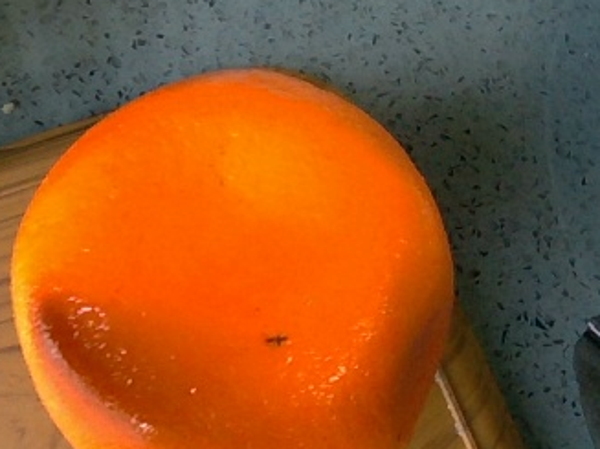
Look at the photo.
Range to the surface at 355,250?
107 mm
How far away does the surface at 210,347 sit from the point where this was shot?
101 mm
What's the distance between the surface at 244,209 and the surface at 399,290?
25 mm
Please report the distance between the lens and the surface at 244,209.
106 mm
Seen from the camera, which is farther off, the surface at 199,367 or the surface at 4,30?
the surface at 4,30
